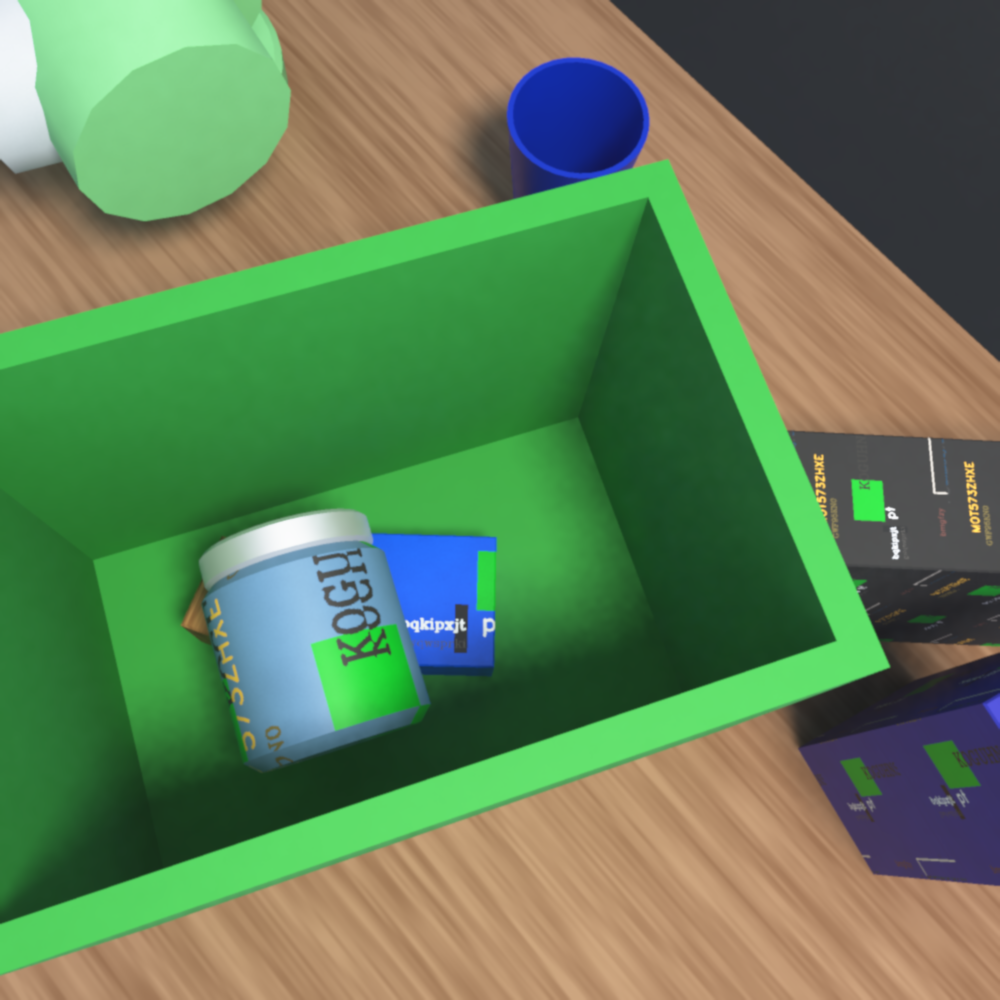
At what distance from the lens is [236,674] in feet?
1.424

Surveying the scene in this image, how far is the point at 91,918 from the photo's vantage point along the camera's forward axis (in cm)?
30.8

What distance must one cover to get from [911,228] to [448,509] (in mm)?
611

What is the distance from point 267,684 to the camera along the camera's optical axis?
1.394 feet

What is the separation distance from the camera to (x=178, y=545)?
22.20 inches

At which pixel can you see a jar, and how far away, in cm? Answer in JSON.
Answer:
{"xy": [309, 638], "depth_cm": 42.6}

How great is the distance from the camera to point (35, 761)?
388 mm

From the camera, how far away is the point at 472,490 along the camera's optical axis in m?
0.581

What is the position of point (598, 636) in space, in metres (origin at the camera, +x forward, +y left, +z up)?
(0.560, -0.052, -0.072)

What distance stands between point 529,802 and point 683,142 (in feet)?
1.341

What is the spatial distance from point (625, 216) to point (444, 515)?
225mm

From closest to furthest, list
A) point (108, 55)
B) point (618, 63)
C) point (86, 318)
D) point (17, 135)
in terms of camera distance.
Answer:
point (86, 318) → point (108, 55) → point (17, 135) → point (618, 63)

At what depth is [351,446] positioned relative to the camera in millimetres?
527

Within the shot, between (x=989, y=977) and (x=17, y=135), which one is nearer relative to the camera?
(x=17, y=135)

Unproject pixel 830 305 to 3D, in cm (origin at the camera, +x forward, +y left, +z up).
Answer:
(63.1, -19.7, 11.6)

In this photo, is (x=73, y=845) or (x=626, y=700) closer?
(x=73, y=845)

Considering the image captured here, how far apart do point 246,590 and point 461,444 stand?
0.590ft

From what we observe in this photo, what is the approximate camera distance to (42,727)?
1.333 feet
